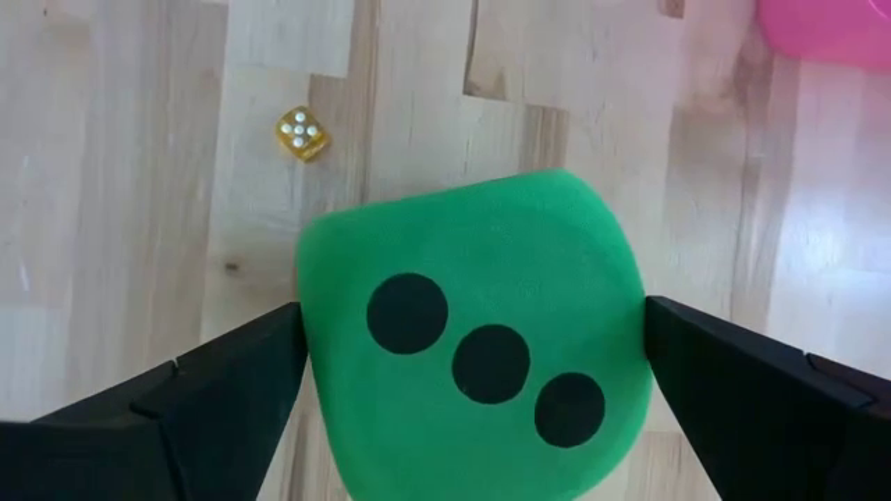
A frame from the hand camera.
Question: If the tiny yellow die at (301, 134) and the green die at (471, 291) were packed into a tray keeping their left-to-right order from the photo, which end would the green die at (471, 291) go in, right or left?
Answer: right

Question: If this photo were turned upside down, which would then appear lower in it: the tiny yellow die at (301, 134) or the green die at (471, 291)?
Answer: the tiny yellow die

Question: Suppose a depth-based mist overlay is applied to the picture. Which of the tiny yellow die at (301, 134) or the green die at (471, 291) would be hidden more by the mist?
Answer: the tiny yellow die

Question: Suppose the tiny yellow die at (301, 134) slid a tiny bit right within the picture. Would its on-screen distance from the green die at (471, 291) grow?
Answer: no

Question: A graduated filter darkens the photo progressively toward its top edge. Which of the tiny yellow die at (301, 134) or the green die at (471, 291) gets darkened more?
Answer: the tiny yellow die

